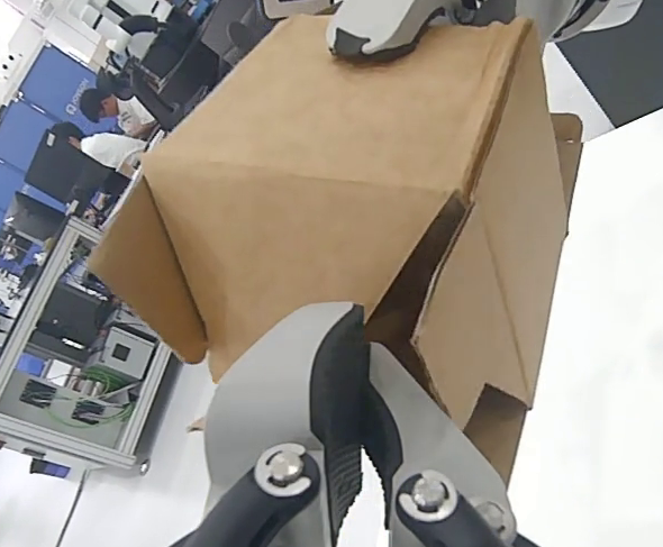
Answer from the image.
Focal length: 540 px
Question: What is the distance between the camera and the surface at column 600, row 385?
Answer: approximately 0.48 m

Question: What distance is the surface at column 589, row 109 from the camera at?
Answer: approximately 1.67 m

Question: Is the surface at column 654, row 443 located more distant from the camera compared to the surface at column 72, row 434?
Answer: no

Question: Farther one, the surface at column 153, row 371 or the surface at column 615, row 406?
Answer: the surface at column 153, row 371

Question: Next, the distance between the surface at column 153, row 371 and the surface at column 72, row 434.
Answer: approximately 0.53 m

